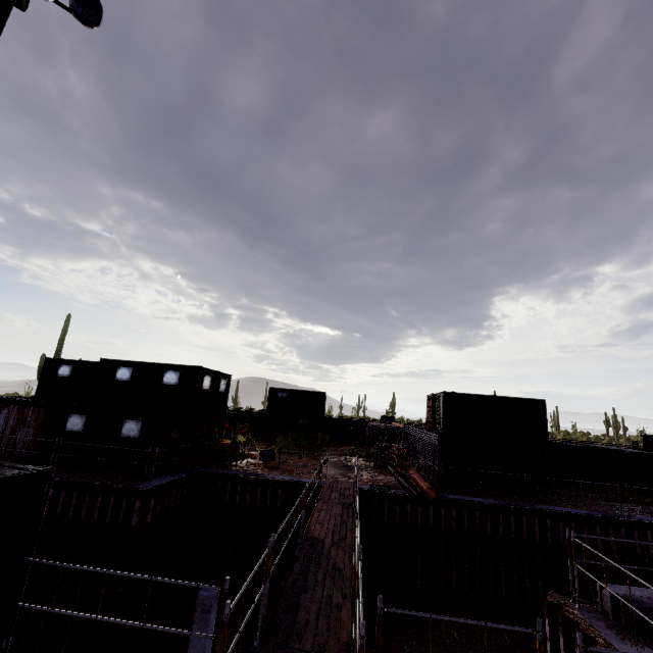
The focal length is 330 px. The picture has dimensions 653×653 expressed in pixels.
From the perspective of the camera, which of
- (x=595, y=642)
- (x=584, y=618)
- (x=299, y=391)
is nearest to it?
(x=595, y=642)

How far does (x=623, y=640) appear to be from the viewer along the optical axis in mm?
5773

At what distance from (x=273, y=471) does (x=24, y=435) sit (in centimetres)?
1204

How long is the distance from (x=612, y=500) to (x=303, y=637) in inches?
785

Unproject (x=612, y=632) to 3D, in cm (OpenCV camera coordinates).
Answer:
(527, 563, 601)

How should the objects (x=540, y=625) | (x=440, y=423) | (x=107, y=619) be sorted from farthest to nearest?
(x=440, y=423), (x=107, y=619), (x=540, y=625)

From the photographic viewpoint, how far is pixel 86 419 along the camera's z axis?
1560cm

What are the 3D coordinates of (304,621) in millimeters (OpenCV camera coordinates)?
(-369, 4965, 5488)

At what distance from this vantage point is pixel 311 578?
6922 millimetres

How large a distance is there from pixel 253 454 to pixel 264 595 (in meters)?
17.0

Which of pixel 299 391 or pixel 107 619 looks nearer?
pixel 107 619

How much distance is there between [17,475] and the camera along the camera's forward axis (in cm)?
341

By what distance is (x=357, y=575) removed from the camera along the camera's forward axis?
5.05 m

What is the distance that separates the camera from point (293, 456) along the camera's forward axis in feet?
76.0

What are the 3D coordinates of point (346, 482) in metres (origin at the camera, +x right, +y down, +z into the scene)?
(1.00, 7.83, 16.42)

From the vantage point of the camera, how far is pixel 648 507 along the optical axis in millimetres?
16094

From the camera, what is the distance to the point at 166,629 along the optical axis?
3.96 m

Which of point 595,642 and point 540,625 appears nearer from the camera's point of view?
point 540,625

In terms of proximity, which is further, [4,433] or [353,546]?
[4,433]

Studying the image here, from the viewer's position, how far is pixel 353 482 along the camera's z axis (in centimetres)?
1655

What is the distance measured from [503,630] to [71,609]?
16.2 meters

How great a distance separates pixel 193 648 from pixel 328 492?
21.9ft

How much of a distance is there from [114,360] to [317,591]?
57.9 ft
